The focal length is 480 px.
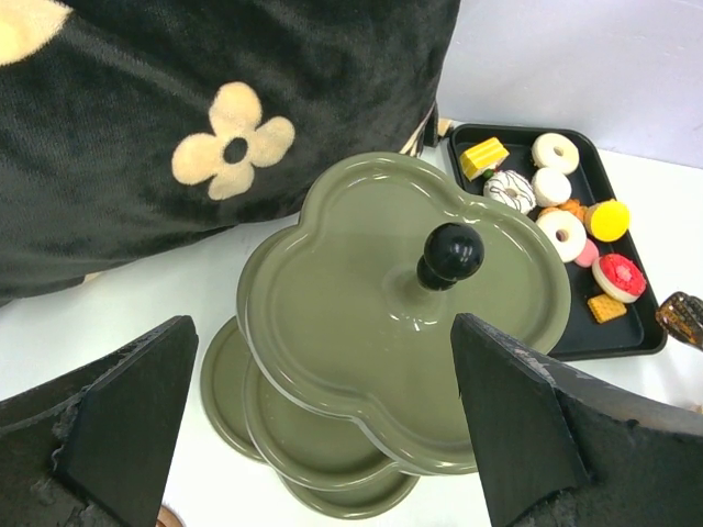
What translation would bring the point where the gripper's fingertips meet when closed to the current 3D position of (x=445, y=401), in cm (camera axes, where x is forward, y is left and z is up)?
(12.3, -6.2, -5.9)

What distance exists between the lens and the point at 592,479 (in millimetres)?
73

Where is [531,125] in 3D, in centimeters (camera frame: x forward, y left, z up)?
(71.5, -26.5, 20.4)

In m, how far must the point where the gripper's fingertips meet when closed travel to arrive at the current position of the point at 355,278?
0.145

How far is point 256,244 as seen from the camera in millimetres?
547

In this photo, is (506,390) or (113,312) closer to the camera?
(506,390)

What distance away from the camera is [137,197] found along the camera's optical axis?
36.0 cm

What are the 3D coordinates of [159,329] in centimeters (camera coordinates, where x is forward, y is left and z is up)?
(12.3, 5.1, -1.8)

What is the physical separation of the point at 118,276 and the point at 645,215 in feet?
2.388

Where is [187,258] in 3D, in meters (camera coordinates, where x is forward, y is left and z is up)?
(0.517, 0.182, 0.005)

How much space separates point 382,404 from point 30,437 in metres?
0.216

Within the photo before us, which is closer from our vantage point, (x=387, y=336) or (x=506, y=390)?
(x=506, y=390)

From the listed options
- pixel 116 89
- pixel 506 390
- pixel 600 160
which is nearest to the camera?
pixel 506 390

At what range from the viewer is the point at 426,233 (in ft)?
1.040

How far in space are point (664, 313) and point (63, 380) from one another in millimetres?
637

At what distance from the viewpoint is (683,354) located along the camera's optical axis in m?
0.638

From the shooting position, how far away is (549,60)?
24.13 inches

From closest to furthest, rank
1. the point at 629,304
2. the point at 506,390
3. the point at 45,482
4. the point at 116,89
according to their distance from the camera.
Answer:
the point at 45,482 → the point at 506,390 → the point at 116,89 → the point at 629,304

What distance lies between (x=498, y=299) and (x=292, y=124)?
0.712 ft

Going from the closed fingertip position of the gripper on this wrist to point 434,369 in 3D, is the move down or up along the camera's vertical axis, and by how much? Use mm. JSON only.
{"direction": "down", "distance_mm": 43}

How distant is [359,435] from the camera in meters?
0.355

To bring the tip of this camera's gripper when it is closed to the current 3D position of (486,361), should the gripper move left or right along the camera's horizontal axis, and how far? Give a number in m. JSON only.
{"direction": "right", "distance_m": 0.042}

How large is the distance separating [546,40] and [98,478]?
653 mm

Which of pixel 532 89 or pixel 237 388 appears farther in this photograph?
pixel 532 89

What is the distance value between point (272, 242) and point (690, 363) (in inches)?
24.09

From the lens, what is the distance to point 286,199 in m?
0.482

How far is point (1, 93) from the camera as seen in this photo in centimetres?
27.5
